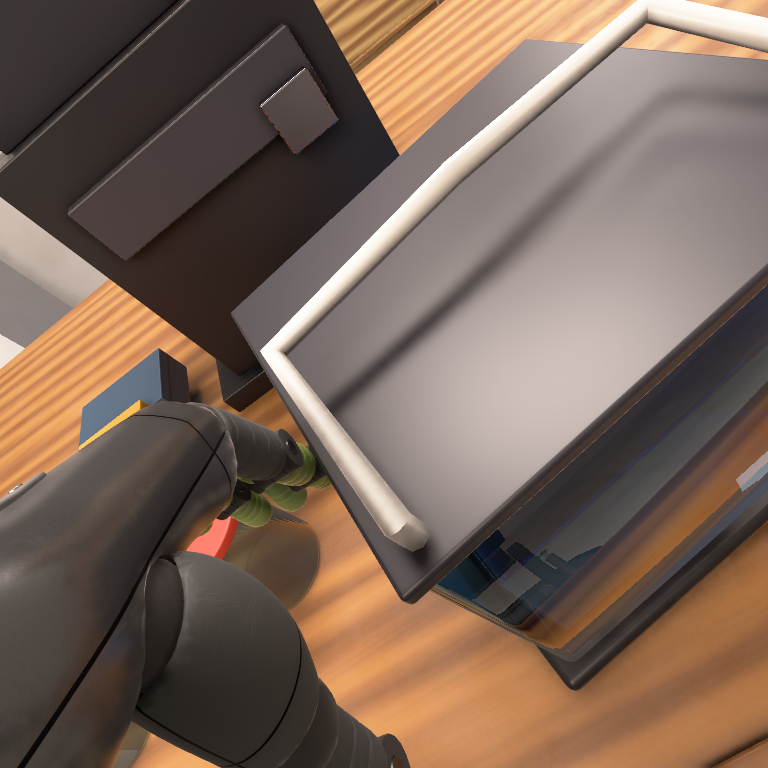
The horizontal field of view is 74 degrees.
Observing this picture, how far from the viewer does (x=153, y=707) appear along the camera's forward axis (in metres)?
0.083

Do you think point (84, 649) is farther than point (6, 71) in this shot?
No

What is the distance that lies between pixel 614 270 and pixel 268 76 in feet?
1.208

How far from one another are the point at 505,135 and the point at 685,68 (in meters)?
0.086

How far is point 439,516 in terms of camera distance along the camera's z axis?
157mm

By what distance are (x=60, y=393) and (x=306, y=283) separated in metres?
0.867

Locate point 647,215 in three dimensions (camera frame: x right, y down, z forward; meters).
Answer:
(0.092, -0.059, 0.177)

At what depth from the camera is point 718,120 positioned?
183 mm

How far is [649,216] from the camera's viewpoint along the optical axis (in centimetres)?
17.7

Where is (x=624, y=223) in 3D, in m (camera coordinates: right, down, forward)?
(0.086, -0.057, 0.180)

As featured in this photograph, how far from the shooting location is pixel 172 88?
40.9 centimetres

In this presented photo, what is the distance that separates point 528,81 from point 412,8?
201.5 centimetres

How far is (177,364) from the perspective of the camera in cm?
68.4

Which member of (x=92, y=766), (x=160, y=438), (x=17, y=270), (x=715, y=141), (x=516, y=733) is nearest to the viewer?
(x=92, y=766)

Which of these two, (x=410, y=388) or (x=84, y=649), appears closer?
(x=84, y=649)

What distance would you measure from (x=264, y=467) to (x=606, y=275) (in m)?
0.131

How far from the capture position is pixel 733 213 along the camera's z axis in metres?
0.161

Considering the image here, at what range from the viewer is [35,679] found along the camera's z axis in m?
0.062

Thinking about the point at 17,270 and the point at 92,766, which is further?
the point at 17,270

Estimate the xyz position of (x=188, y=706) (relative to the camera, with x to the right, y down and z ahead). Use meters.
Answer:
(-0.033, 0.054, 0.085)

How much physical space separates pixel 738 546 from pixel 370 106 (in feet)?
1.490

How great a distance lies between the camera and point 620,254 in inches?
6.86

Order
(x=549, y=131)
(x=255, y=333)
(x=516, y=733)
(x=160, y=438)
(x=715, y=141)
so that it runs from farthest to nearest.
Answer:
(x=516, y=733) → (x=255, y=333) → (x=549, y=131) → (x=715, y=141) → (x=160, y=438)
